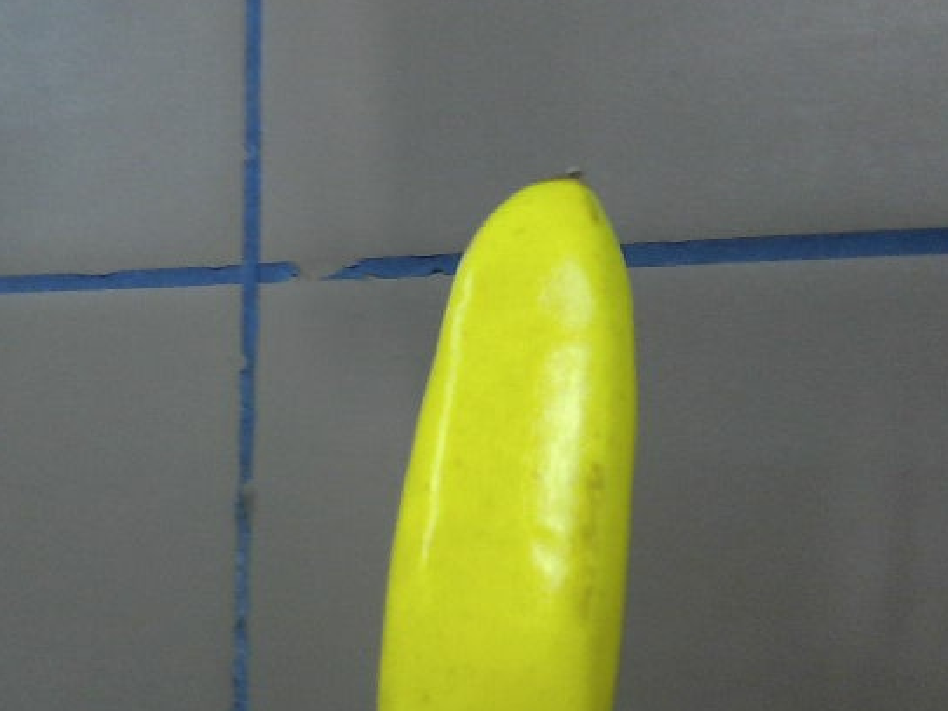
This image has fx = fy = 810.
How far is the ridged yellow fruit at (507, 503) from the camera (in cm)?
13.3
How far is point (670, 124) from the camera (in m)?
0.33
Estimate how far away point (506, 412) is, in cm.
12.9
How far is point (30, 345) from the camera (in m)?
0.46
